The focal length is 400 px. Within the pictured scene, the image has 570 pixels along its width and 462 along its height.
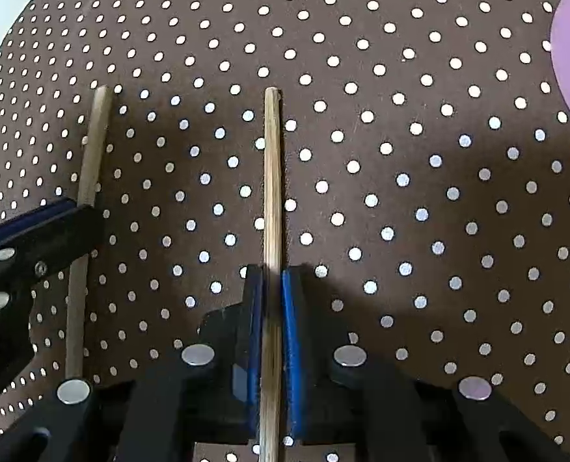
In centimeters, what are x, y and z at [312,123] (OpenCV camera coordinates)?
(0.9, -3.5, 12.8)

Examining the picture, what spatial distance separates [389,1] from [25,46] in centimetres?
19.9

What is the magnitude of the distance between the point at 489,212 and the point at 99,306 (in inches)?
5.75

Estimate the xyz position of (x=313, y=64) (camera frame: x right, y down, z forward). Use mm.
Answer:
(10, -57, 129)

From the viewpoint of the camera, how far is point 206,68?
141 mm

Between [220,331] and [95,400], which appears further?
[220,331]

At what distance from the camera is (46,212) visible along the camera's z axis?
13.2 cm

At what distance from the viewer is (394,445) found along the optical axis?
58mm

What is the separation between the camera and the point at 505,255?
0.108m

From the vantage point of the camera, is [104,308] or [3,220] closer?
[104,308]

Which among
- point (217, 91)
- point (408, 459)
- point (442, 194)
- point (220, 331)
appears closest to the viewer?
point (408, 459)

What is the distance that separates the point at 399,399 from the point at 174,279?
0.094 m

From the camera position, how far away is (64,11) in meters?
0.171

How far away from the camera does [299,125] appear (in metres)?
0.129

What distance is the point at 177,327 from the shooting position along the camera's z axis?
0.138 m

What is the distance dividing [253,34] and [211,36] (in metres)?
0.018

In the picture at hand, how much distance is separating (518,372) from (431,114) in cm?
8.7

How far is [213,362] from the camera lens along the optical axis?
7.9 centimetres

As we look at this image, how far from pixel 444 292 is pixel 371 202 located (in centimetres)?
3.6

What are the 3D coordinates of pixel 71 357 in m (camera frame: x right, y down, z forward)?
(-0.089, 0.057, 0.149)

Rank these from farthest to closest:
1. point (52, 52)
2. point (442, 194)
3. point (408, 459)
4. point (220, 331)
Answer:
point (52, 52), point (442, 194), point (220, 331), point (408, 459)

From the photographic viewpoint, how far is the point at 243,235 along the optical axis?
0.133m
